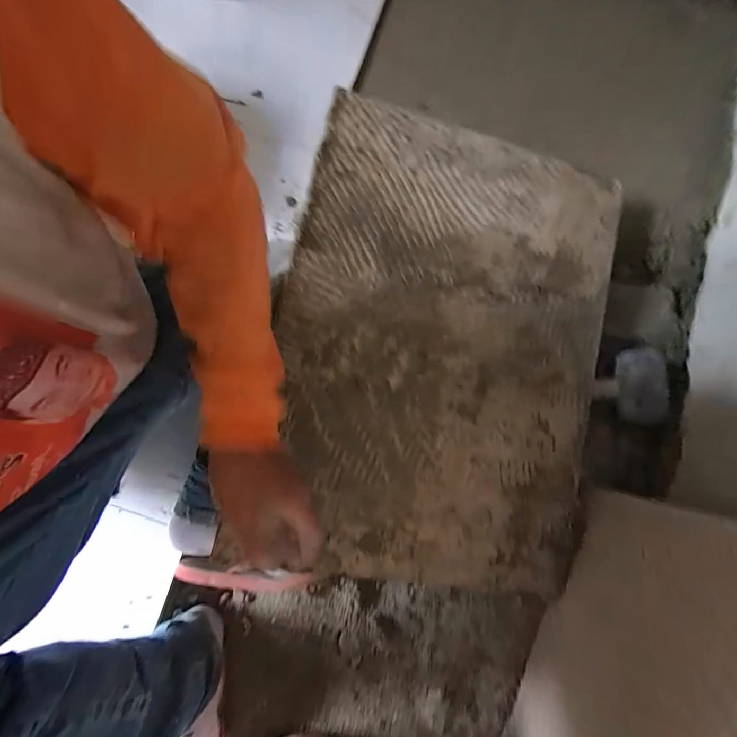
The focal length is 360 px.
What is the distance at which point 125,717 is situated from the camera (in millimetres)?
308

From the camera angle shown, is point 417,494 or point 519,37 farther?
point 519,37

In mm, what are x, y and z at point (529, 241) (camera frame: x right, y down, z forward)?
(216, -171, 484)

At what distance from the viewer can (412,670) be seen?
0.487 meters

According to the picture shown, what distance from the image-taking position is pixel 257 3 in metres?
0.681

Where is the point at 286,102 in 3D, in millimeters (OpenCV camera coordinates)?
(-181, -588, 796)

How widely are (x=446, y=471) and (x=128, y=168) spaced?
1.374 feet

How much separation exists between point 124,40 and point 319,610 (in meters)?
0.594

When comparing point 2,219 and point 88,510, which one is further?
point 88,510

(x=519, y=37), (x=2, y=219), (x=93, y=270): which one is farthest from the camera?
(x=519, y=37)

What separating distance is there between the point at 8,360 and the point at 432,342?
1.239 feet

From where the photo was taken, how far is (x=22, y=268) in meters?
0.177

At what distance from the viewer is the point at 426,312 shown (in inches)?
17.76

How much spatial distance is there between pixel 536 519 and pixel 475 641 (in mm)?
187

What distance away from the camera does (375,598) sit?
19.98 inches

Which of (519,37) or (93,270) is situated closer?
(93,270)

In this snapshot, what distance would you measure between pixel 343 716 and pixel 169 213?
62.8 cm

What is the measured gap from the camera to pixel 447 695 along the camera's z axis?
1.566 ft

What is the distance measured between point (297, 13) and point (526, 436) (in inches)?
34.02

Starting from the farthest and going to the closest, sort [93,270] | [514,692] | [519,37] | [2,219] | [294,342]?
[519,37] → [514,692] → [294,342] → [93,270] → [2,219]

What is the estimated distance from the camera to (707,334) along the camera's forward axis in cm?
47.8

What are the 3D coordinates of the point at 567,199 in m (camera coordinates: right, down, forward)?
(0.270, -0.229, 0.489)

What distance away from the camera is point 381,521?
1.437 ft
